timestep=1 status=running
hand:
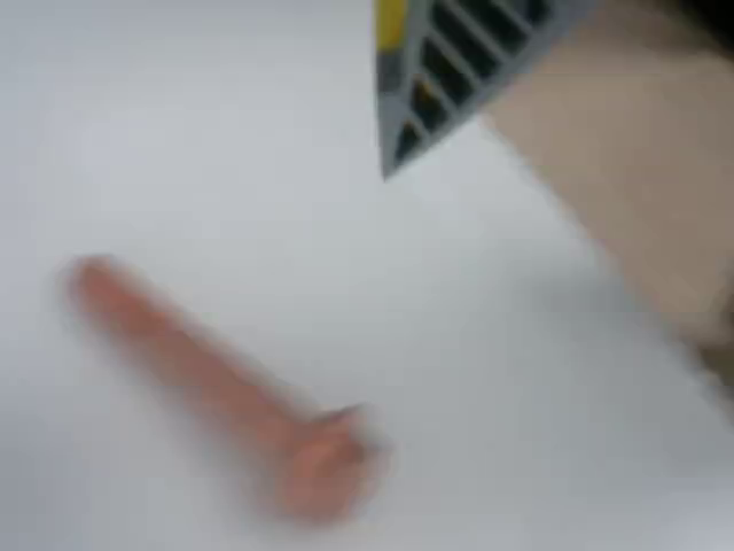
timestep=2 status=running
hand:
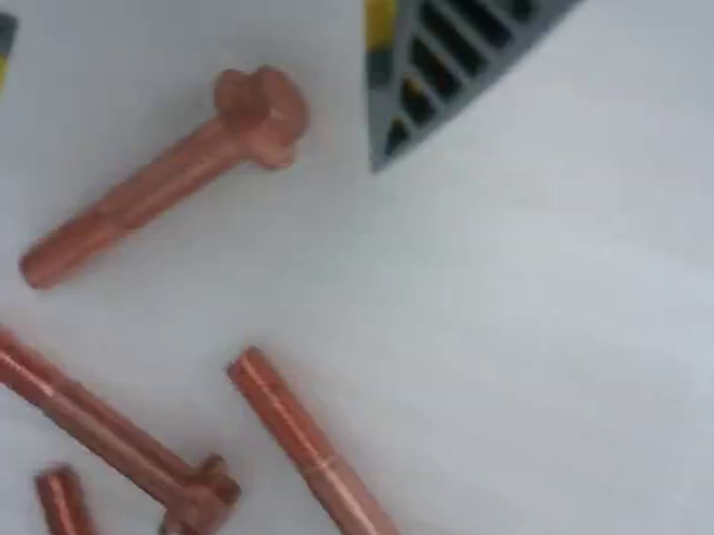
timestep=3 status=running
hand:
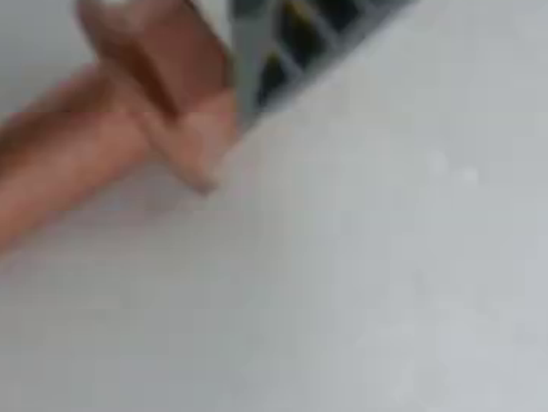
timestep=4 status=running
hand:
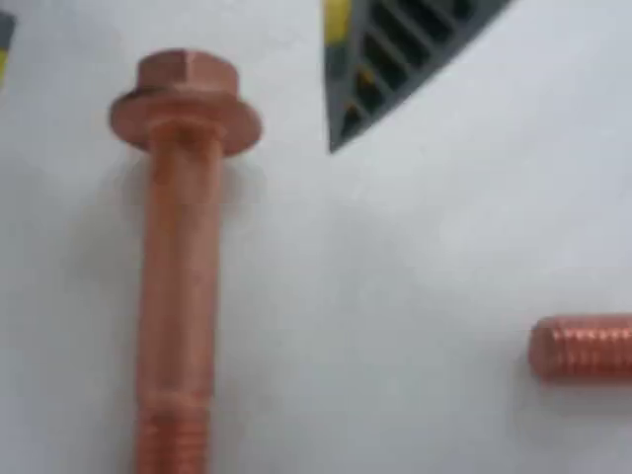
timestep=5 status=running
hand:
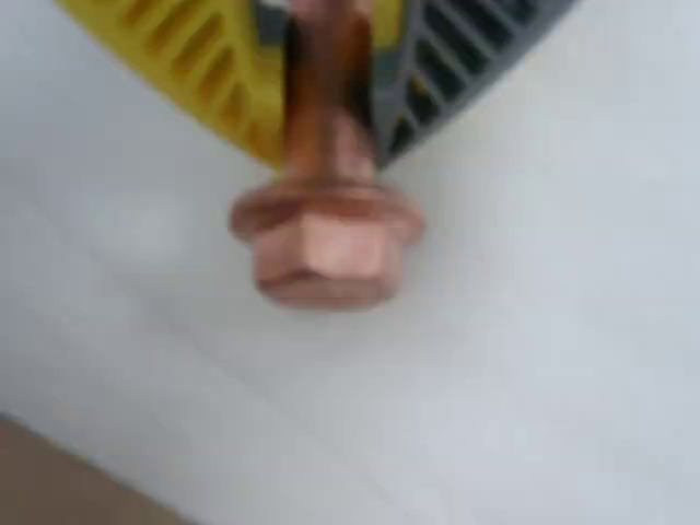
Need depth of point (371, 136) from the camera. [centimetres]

9.3

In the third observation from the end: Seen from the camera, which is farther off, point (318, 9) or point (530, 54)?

point (530, 54)

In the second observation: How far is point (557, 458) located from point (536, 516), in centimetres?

1.7

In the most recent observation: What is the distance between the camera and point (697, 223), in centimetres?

13.1

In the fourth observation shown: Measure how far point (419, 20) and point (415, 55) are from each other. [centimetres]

0.5

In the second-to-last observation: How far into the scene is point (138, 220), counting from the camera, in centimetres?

15.0

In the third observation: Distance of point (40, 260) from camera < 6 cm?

no

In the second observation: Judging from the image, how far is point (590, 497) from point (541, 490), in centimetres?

1.3

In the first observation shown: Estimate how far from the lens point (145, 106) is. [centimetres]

19.2

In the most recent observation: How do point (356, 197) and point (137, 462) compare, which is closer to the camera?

point (356, 197)

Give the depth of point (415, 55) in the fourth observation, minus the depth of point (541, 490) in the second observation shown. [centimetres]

-6.6

